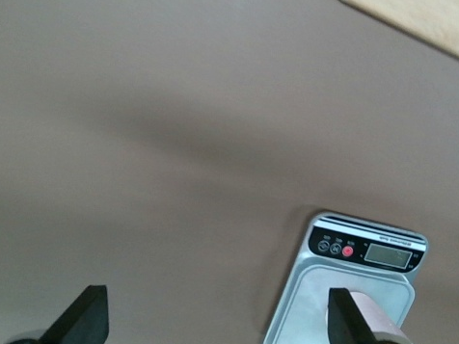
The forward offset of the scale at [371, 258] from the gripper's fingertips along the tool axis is 24 cm.
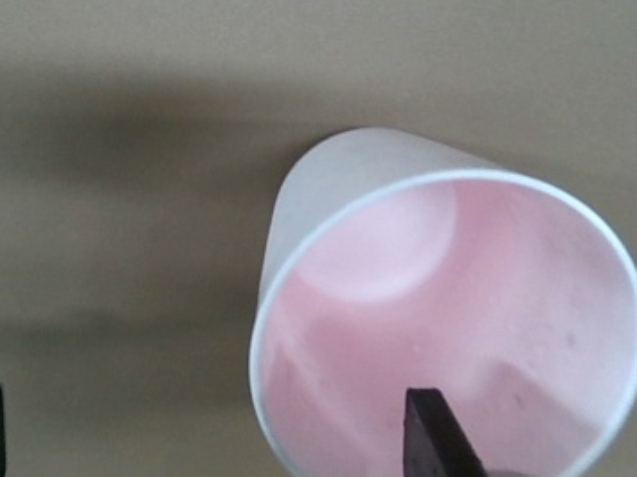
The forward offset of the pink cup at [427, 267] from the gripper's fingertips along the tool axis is 5 cm.
